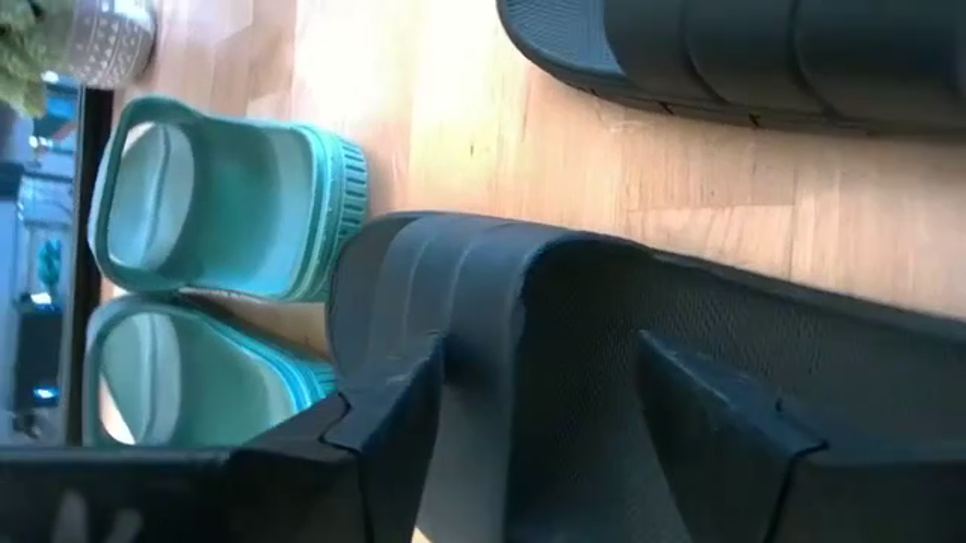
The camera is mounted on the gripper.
L/R of the black rubber slide sandal @ [806, 65] w.r.t. gripper	Right
Up/down (gripper camera) from the gripper's centerline to the black rubber slide sandal @ [806, 65]	Up
camera range to the black rubber slide sandal @ [806, 65]	8.5 cm
